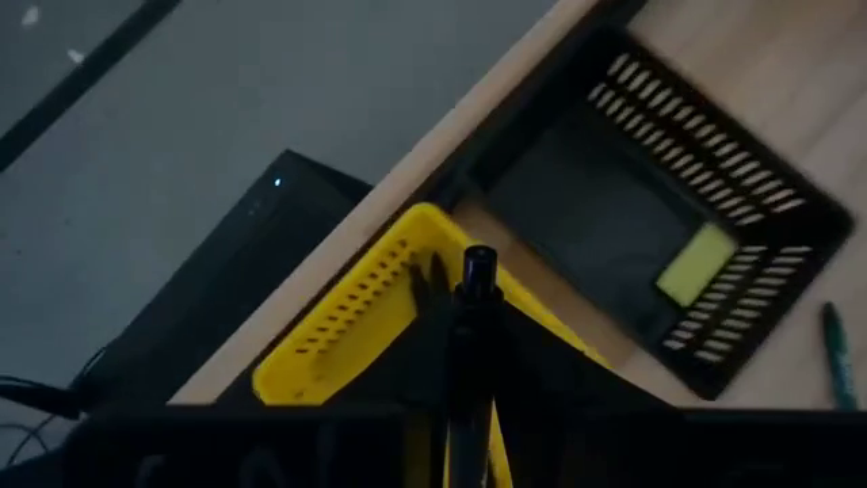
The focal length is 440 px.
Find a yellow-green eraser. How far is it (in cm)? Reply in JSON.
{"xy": [698, 265], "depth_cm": 23.9}
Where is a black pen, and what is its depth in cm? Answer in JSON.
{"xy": [476, 293], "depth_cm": 10.3}
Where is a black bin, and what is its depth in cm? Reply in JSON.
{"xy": [637, 204], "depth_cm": 24.8}
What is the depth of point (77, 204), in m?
0.999
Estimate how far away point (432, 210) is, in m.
0.194
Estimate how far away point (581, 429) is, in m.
0.055
